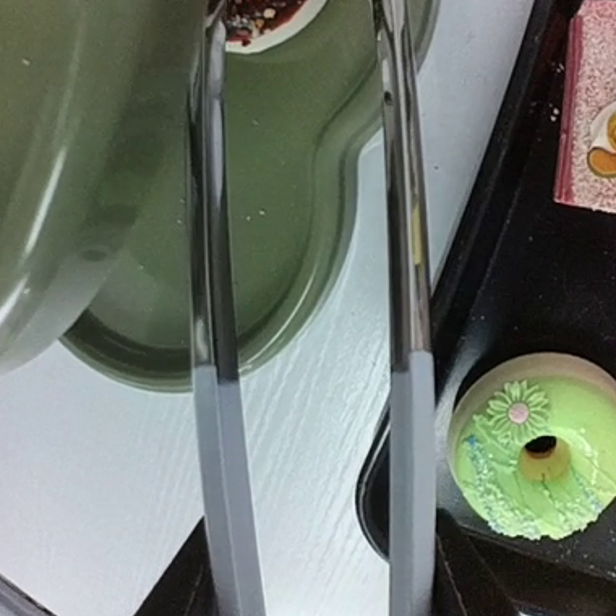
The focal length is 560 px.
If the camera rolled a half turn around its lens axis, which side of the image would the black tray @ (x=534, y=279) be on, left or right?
Left
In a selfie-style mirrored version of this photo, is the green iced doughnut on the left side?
Yes
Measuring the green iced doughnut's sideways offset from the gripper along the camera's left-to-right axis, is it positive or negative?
Positive
